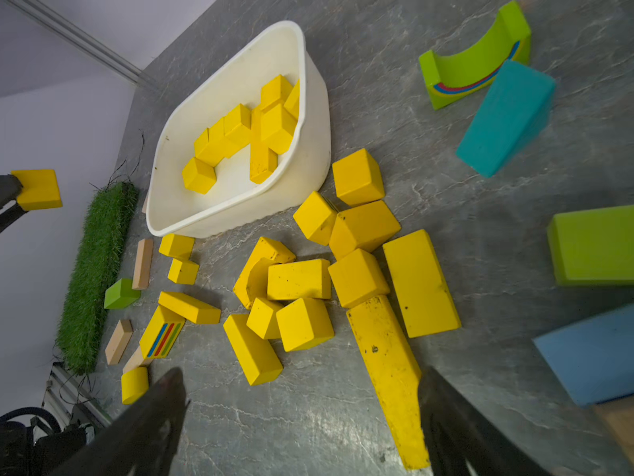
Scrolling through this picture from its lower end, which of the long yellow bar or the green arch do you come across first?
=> the long yellow bar
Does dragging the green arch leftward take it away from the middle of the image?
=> no
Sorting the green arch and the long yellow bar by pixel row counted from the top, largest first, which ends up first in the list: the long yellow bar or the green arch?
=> the long yellow bar
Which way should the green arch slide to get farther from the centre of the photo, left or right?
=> right
